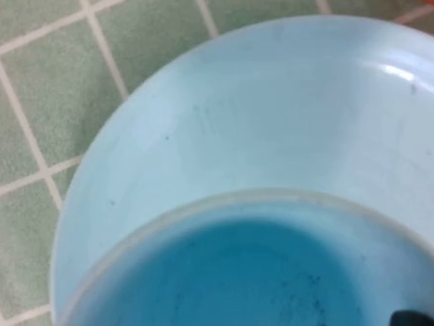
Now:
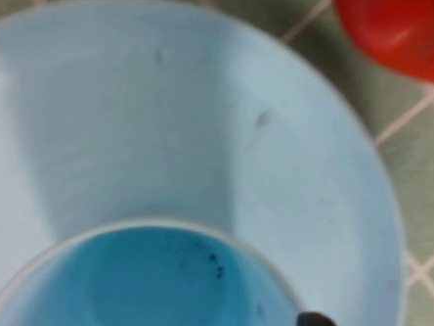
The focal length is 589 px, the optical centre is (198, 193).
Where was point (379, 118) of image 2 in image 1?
out of view
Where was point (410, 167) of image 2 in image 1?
out of view
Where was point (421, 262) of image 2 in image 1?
out of view
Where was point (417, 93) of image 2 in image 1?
out of view
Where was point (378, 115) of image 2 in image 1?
out of view
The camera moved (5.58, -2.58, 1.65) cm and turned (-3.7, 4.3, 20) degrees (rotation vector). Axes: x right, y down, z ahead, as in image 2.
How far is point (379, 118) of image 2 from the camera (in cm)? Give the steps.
Same point in image 1: out of view, so can't triangulate
Estimated depth ≈ 22.5 cm
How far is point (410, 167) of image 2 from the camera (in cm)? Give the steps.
Same point in image 1: out of view, so can't triangulate
Estimated depth ≈ 23.3 cm
